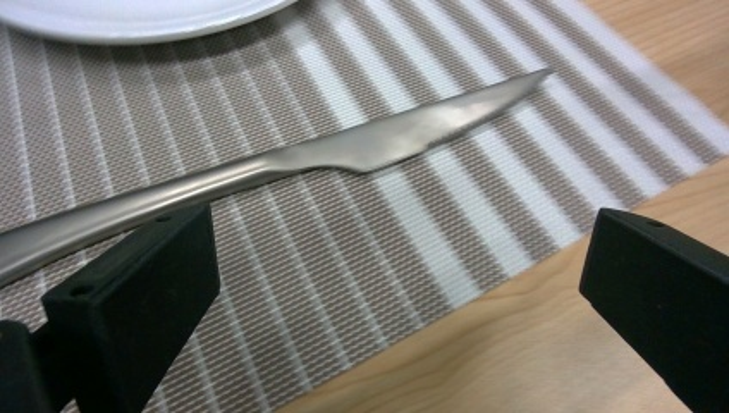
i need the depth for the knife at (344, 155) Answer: roughly 14.2 cm
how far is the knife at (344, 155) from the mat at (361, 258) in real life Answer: roughly 4.0 cm
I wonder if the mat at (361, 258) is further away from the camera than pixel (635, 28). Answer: no
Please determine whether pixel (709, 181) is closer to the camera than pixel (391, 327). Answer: no
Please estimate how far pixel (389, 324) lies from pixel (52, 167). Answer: roughly 13.7 cm
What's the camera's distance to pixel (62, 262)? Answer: roughly 12.3 cm
